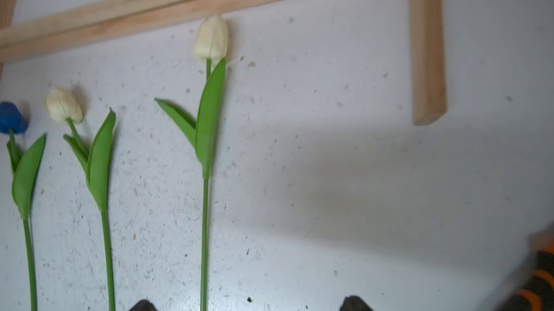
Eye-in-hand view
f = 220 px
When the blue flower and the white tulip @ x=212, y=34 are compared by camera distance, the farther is the blue flower.
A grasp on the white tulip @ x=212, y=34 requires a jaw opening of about 3 centimeters.
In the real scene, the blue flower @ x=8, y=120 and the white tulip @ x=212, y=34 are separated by 32 centimeters, point to point.
